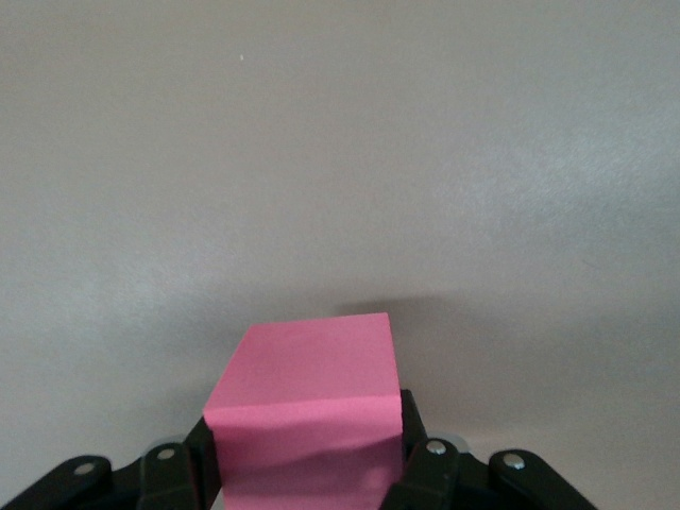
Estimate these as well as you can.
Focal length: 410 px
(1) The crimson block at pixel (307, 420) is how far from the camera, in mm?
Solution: approximately 116 millimetres
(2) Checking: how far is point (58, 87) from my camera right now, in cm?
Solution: approximately 24.3 centimetres
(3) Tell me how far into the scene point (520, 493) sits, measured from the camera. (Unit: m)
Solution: approximately 0.094 metres
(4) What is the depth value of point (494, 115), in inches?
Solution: approximately 8.2 inches
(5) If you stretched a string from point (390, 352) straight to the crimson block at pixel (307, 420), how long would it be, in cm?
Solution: approximately 3.8 centimetres
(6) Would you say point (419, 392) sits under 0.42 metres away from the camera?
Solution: yes
